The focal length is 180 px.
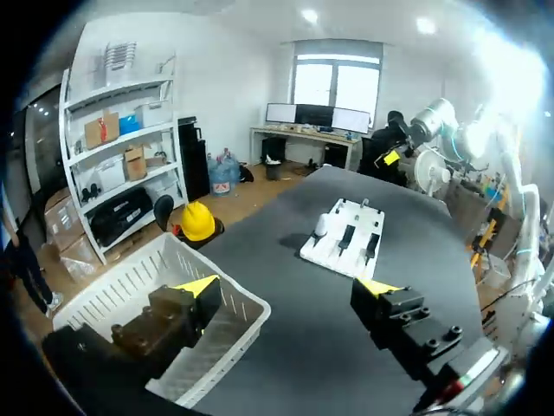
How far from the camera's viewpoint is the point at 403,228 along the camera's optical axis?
0.460 metres

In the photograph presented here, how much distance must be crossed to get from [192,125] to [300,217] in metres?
2.043

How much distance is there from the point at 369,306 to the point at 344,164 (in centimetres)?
254.7

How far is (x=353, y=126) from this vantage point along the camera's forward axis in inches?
92.30

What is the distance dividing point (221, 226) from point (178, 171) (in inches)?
39.42

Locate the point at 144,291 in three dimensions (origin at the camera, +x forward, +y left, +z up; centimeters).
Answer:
(24.0, 26.4, -14.8)

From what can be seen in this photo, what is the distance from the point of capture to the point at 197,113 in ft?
6.392

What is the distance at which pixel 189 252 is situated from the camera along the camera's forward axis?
252 millimetres

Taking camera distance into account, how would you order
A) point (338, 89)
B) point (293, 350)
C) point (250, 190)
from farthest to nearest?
point (338, 89)
point (250, 190)
point (293, 350)

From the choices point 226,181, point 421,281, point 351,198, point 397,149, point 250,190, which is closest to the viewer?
point 421,281

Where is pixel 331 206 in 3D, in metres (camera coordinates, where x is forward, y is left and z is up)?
(0.552, -0.142, 0.017)

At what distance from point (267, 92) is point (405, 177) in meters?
2.665

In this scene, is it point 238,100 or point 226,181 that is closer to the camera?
point 226,181

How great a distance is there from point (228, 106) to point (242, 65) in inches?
30.45

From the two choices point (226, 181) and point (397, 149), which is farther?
point (226, 181)

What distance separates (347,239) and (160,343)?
14.80 inches

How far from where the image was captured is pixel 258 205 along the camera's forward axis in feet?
6.591

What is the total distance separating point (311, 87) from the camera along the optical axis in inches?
109.43

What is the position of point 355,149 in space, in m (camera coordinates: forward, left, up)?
(2.320, -0.983, 0.878)

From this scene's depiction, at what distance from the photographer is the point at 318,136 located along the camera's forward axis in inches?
89.37

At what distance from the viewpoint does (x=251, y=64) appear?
7.316 feet

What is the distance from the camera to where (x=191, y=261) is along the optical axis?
0.255 m

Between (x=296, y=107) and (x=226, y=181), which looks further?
(x=296, y=107)
